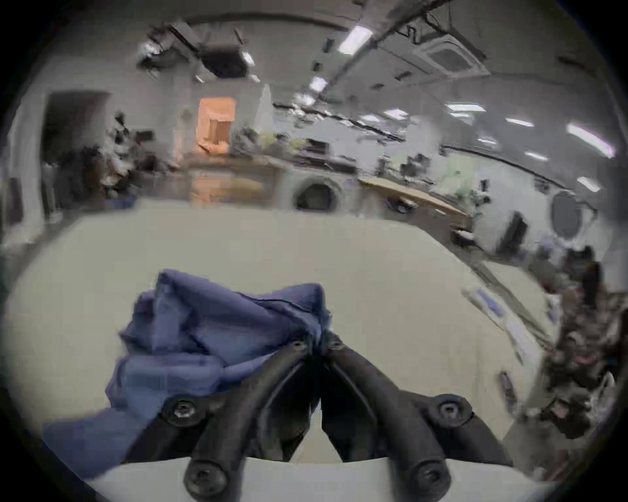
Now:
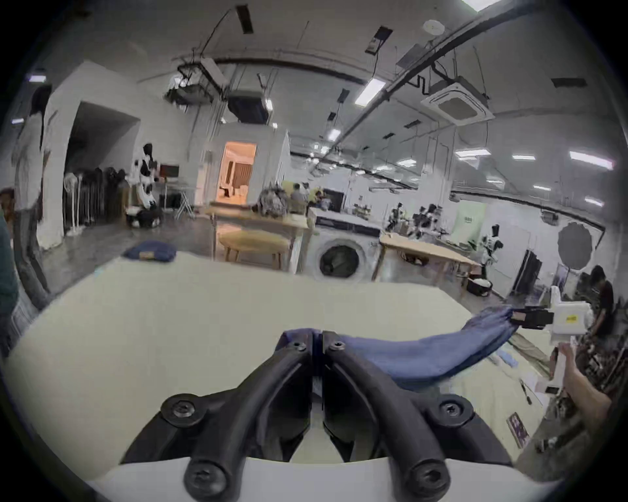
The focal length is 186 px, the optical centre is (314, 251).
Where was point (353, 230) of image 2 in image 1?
[329, 168]
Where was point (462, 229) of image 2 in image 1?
[449, 181]
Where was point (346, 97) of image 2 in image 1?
[331, 46]
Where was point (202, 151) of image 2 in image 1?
[177, 112]
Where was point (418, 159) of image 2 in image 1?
[407, 110]
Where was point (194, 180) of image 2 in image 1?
[170, 140]
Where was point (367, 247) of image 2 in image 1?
[344, 184]
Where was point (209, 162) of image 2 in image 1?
[184, 121]
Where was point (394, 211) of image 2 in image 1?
[381, 161]
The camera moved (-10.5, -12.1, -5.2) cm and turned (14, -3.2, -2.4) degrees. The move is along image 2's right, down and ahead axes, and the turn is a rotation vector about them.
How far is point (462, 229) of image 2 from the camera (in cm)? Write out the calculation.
Same point in image 1: (449, 181)
Lens distortion: too large to triangulate
Estimated depth: about 414.3 cm
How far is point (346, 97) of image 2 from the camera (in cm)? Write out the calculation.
Same point in image 1: (331, 46)
Lens distortion: too large to triangulate
Estimated depth: about 549.3 cm
